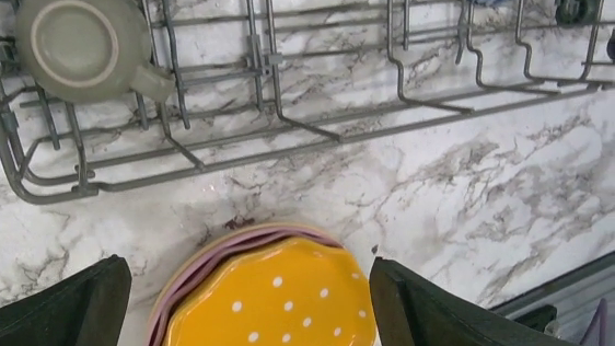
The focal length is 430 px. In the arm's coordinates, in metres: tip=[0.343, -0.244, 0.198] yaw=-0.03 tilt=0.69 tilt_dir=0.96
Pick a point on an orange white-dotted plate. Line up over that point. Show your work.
Orange white-dotted plate: at (268, 345)
Where the gripper would land: (153, 169)
Offset right in the image: about 0.070 m
Offset up in the image: about -0.137 m
Image right, in the arm's axes = (cos(yaw), sin(yaw)) = (cos(-0.03), sin(-0.03)) = (1.000, -0.030)
Image up, in the arm's axes = (-sin(yaw), cos(yaw)) = (0.030, 1.000)
Move = offset right * image right + offset up * image up = 0.070 * (1.000, -0.030) + (-0.137) * (0.030, 1.000) = (0.066, -0.139) m
New position = tip + move = (0.343, -0.244) + (0.066, -0.139) = (0.409, -0.383) m
Distance to move = sqrt(0.066^2 + (-0.139)^2) = 0.154 m
Lined up to begin with (within 0.02 m)? 0.154 >= 0.02, so no
